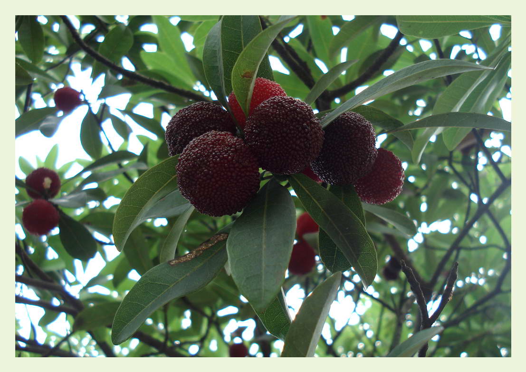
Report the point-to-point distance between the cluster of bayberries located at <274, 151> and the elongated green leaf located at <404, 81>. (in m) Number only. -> 0.05
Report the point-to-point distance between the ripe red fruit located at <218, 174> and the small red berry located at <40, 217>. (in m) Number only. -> 0.23
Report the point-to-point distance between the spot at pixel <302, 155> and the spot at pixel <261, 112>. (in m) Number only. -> 0.02
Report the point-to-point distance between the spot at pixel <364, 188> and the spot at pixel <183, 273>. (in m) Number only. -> 0.08
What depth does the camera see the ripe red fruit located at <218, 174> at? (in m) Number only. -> 0.24
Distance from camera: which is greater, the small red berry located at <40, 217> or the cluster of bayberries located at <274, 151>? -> small red berry
